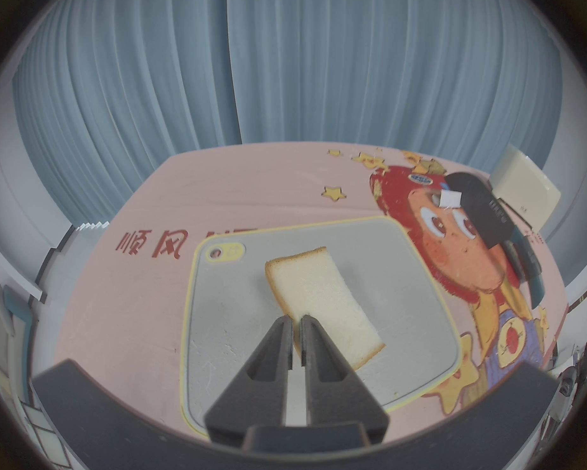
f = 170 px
deeper object, pixel [244, 157] vs pixel [387, 360]: pixel [244, 157]
pixel [371, 209]–pixel [244, 157] distance: 289 mm
pixel [363, 306] ↔ pixel [411, 160] distance: 419 mm
pixel [339, 85]–pixel [307, 225] distance: 842 mm
farther from viewpoint pixel [371, 209] vs pixel [363, 306]: pixel [371, 209]
measured depth of pixel [307, 225]: 203 mm
pixel [411, 160] or pixel [339, 85] in front: pixel [411, 160]
